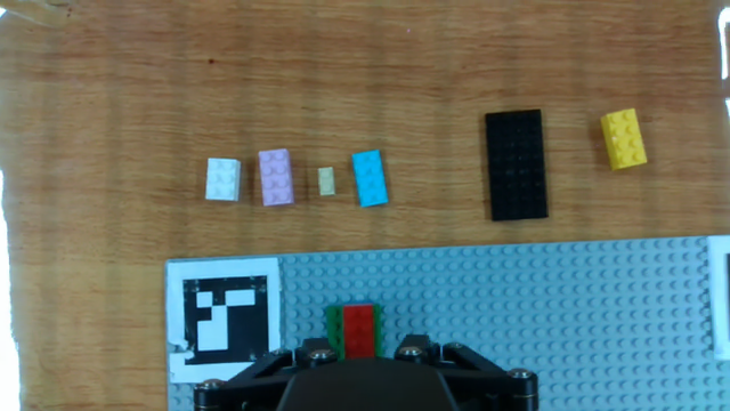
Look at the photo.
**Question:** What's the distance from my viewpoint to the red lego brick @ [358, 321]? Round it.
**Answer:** 11 inches.

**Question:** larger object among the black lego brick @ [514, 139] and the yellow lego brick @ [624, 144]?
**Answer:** The black lego brick.

